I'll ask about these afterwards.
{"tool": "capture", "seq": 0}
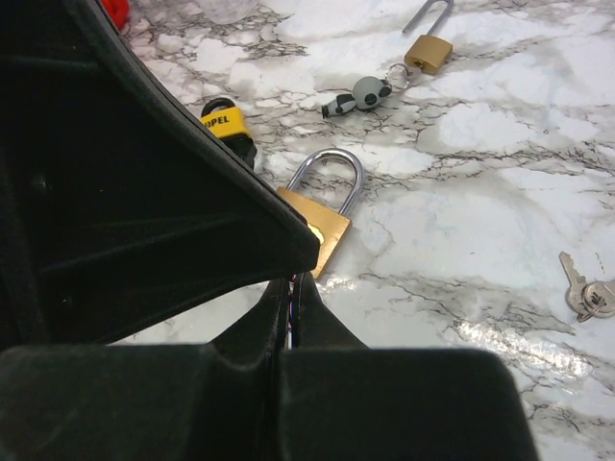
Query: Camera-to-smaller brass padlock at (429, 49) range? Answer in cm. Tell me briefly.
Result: It's roughly 30.5 cm from the lens.
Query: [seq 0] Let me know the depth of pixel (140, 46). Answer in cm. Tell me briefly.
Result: The depth is 42.0 cm.
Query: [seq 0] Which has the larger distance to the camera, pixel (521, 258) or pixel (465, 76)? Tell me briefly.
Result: Pixel (465, 76), it's more distant.
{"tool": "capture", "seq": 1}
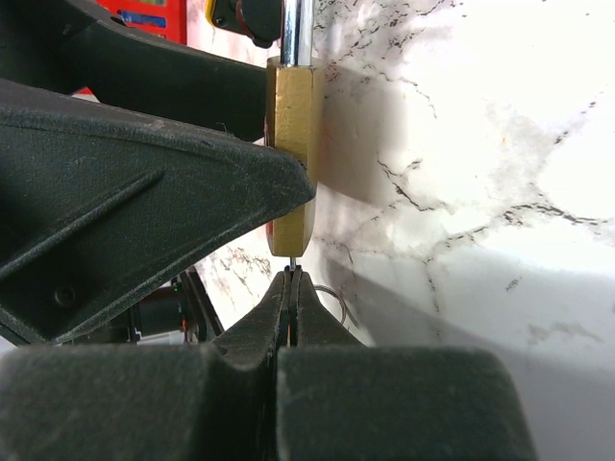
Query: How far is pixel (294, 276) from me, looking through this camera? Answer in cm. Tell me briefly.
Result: About 13.8 cm from the camera.
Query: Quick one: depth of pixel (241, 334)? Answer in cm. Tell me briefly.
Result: 8.6 cm.
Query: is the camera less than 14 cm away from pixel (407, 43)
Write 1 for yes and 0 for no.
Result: 1
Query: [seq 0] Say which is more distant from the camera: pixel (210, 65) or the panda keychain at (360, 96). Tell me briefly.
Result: Pixel (210, 65), it's more distant.
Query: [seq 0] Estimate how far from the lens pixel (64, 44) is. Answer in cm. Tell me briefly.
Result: The depth is 6.6 cm.
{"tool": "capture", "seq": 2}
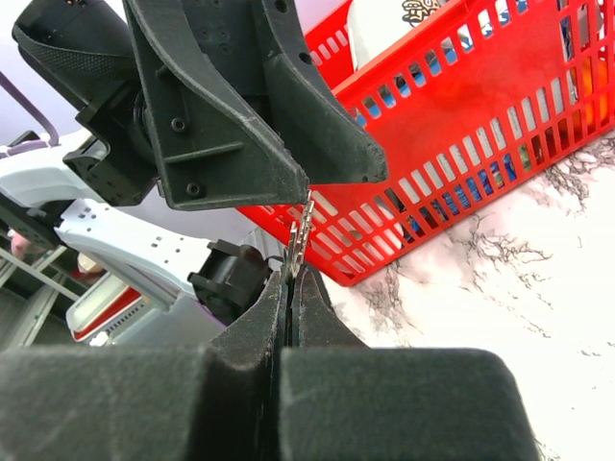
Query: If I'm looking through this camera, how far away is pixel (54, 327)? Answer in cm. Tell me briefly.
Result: I'd estimate 255.8 cm.
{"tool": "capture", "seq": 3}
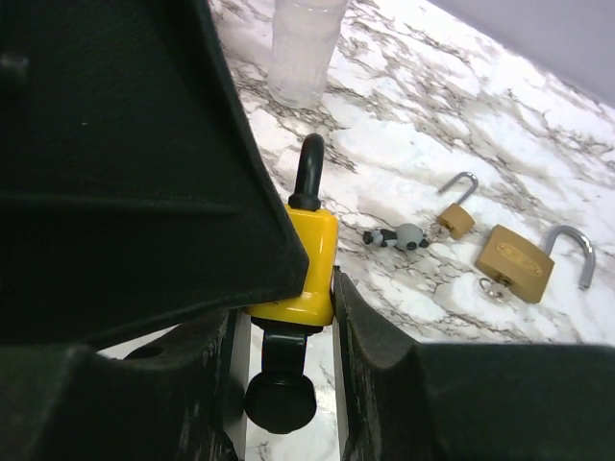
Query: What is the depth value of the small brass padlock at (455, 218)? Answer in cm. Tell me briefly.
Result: 37.0 cm, roughly.
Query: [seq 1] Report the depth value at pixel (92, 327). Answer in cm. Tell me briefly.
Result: About 10.0 cm from the camera.
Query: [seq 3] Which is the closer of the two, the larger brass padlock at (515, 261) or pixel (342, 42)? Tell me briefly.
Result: The larger brass padlock at (515, 261) is the nearer one.
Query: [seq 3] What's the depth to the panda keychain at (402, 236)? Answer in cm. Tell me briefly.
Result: About 34.3 cm from the camera.
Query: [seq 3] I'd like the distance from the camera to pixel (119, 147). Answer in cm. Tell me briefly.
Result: Depth: 6.3 cm.
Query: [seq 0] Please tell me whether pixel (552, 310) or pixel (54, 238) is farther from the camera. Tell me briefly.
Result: Looks like pixel (552, 310).
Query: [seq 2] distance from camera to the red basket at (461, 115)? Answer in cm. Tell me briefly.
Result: Somewhere near 35.5 cm.
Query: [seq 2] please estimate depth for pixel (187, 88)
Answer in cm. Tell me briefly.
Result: Estimated at 16.9 cm.
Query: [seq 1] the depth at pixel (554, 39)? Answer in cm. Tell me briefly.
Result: 7.2 cm from the camera.
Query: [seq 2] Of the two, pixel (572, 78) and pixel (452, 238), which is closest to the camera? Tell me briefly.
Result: Pixel (572, 78) is the nearer one.
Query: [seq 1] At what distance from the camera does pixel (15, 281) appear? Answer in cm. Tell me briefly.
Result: I'd estimate 9.2 cm.
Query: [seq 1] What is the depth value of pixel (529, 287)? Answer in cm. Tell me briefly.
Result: Close to 8.1 cm.
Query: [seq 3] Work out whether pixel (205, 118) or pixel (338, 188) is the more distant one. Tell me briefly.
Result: Pixel (338, 188) is farther.
